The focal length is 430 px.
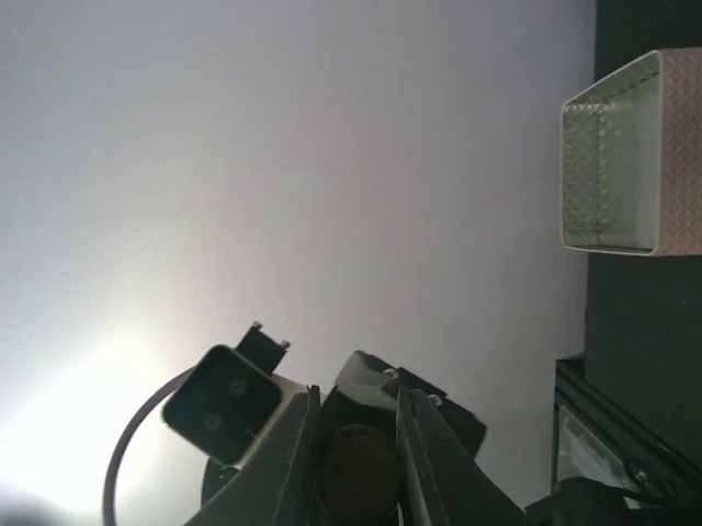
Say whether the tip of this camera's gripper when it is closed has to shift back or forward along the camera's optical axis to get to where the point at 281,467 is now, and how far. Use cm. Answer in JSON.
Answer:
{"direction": "back", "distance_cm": 3.6}

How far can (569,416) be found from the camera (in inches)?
23.98

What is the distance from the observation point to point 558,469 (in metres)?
0.648

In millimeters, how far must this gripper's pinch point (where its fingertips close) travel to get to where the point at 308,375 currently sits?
582

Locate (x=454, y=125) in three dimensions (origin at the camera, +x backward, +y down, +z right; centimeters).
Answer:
(-60.5, -19.6, 15.3)

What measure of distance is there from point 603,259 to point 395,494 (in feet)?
1.768

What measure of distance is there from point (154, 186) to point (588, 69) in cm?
63.7

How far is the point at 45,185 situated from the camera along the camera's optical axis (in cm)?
62.3

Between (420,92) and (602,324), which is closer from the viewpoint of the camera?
(602,324)

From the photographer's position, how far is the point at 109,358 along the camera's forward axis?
651 millimetres

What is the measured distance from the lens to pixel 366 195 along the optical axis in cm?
62.1

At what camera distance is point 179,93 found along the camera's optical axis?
1.999 feet

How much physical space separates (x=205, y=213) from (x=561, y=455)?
0.643 m

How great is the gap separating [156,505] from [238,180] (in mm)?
522

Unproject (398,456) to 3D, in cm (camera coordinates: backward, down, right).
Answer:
(-8.2, 3.7, 1.0)

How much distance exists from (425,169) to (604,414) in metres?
0.391

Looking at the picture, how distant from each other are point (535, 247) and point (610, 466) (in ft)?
0.962

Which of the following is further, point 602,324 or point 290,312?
point 290,312

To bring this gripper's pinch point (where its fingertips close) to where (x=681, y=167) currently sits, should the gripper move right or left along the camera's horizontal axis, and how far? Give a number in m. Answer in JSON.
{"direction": "right", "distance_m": 0.268}

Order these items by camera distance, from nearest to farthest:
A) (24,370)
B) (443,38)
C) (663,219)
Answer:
1. (663,219)
2. (443,38)
3. (24,370)

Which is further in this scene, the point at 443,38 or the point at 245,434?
the point at 443,38

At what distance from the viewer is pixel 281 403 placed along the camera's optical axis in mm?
203

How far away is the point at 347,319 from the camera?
0.645 metres

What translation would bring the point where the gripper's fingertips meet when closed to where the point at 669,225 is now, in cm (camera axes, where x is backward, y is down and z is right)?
(-25.2, -6.5, 26.2)

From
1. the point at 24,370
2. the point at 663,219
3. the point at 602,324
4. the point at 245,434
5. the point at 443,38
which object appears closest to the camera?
the point at 245,434

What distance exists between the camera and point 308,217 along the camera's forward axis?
628mm

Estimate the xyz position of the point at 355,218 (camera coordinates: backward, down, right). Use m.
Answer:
(-0.626, -0.066, 0.014)
